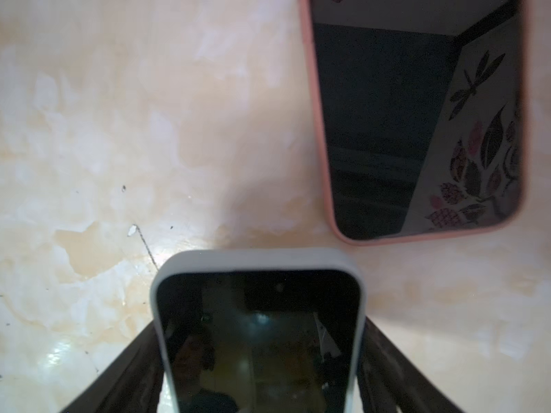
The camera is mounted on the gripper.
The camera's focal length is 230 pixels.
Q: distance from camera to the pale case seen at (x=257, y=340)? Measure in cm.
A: 8.1 cm
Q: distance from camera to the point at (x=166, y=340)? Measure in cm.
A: 7.9 cm
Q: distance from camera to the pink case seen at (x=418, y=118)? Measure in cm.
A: 9.0 cm
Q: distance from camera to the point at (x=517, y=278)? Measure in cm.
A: 11.1 cm
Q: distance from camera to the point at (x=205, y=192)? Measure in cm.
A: 11.1 cm
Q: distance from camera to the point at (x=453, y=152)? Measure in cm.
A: 9.2 cm
